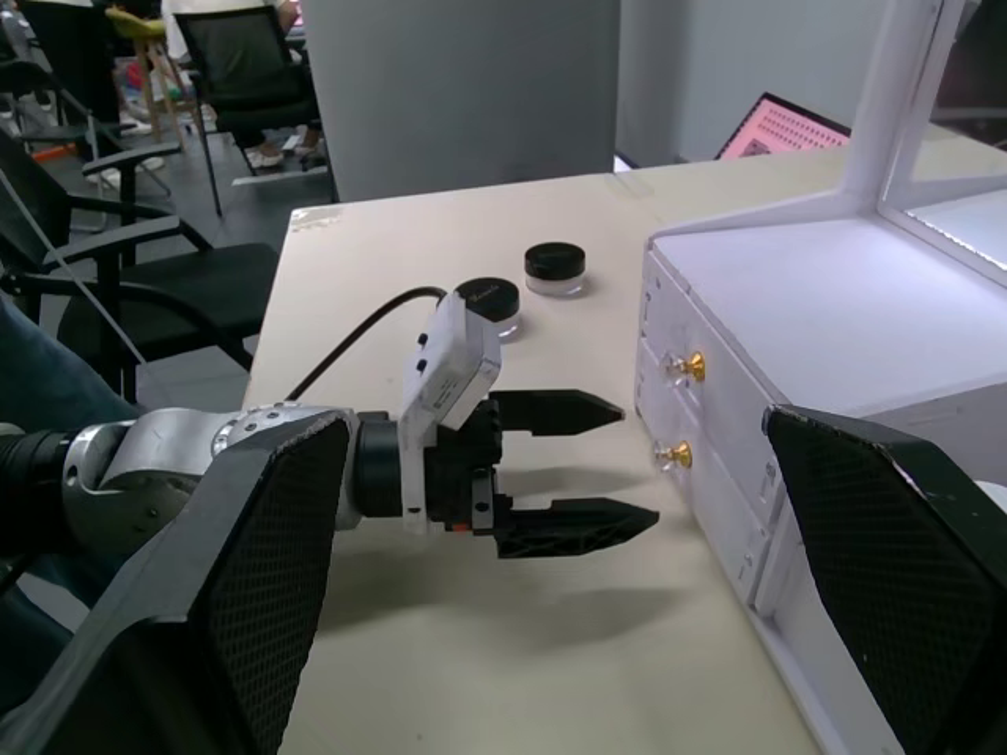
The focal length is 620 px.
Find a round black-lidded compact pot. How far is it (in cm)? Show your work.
Position in the image: (554, 263)
Endpoints: (526, 269), (584, 269)
Apparent size = 584 - 526 = 58 px
True size ~ 5.1 cm
Depth = focal length * true size / apparent size = 620 * 5.1 / 58 = 54.5 cm
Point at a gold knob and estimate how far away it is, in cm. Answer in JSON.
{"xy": [669, 456], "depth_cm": 32.7}
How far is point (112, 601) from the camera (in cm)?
5.6
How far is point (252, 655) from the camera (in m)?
0.07
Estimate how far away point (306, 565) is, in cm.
8.2
